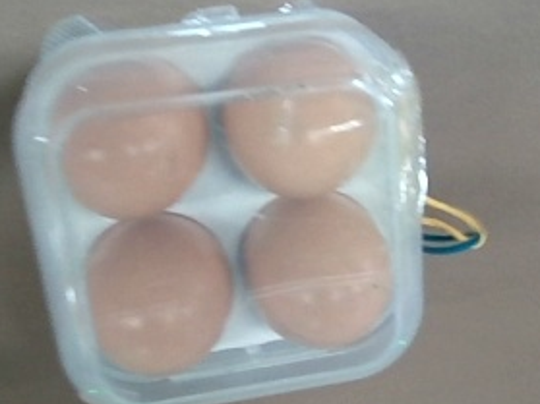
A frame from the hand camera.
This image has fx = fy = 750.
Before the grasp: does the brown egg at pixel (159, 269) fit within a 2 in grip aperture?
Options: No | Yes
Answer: Yes
